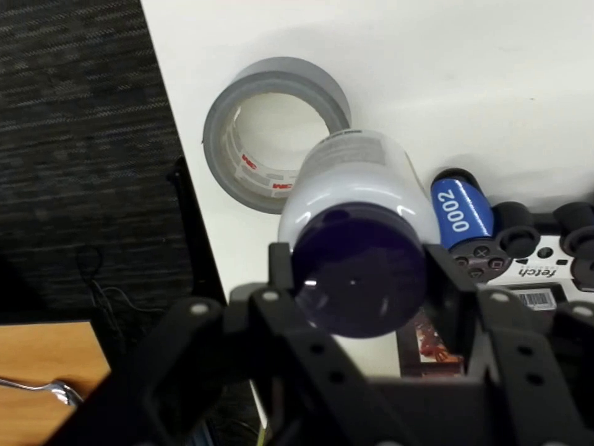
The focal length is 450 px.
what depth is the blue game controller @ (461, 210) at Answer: 32.7 centimeters from the camera.
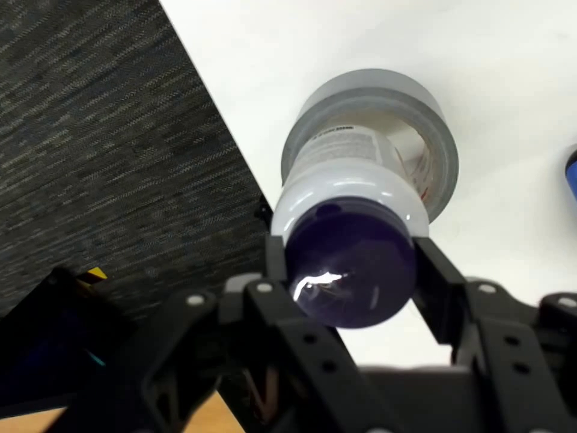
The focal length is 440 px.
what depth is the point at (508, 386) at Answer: 8.2 centimeters from the camera.
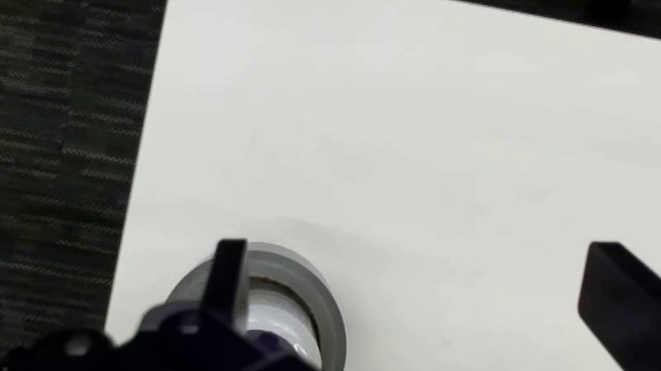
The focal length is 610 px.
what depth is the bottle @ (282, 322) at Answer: 28.5 centimeters from the camera.
